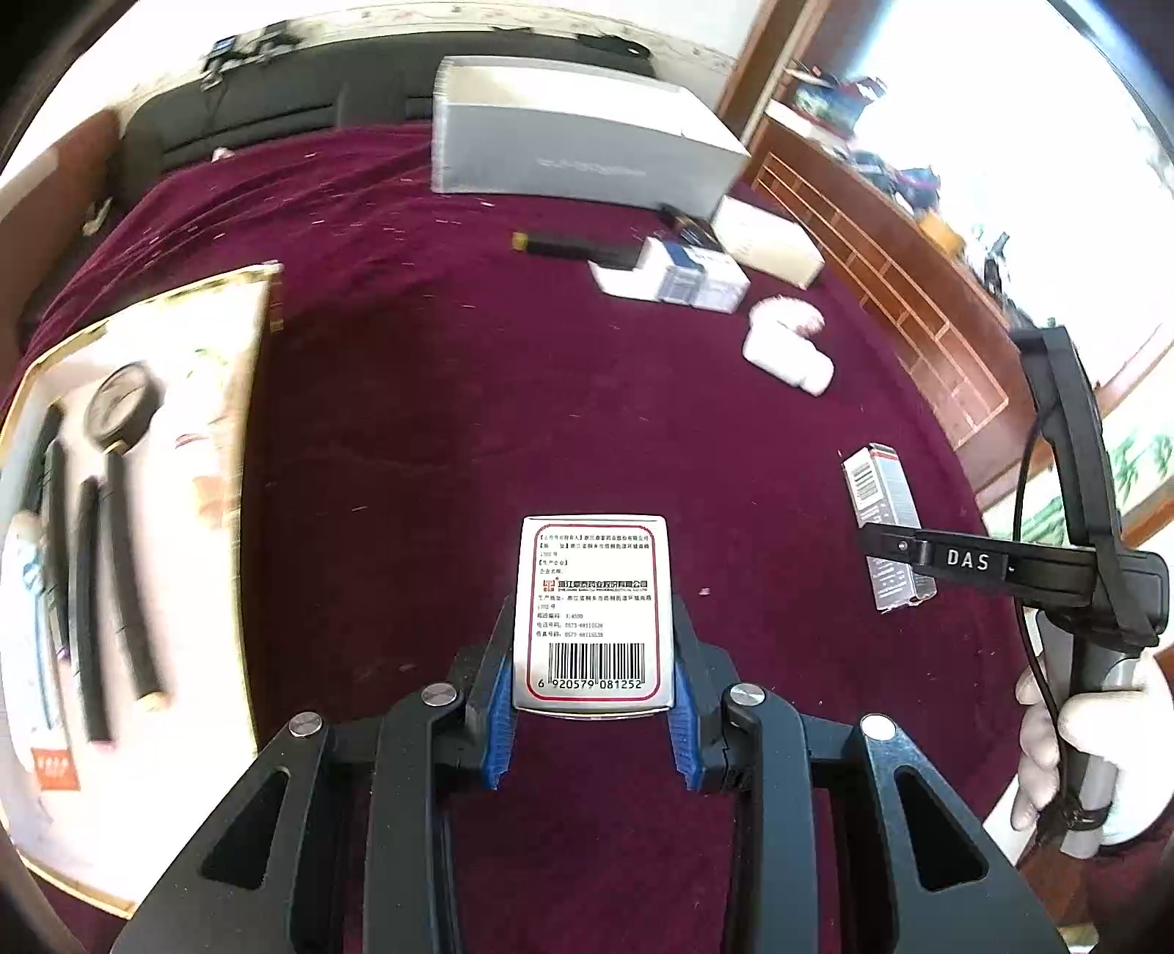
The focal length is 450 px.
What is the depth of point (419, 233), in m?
0.286
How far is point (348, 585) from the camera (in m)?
0.164
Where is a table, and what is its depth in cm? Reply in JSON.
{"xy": [456, 410], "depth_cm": 21.8}
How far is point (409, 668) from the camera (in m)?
0.156
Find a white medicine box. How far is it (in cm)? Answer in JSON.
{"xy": [593, 613], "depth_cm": 9.3}
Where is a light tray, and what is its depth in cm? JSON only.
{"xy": [219, 352], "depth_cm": 16.7}
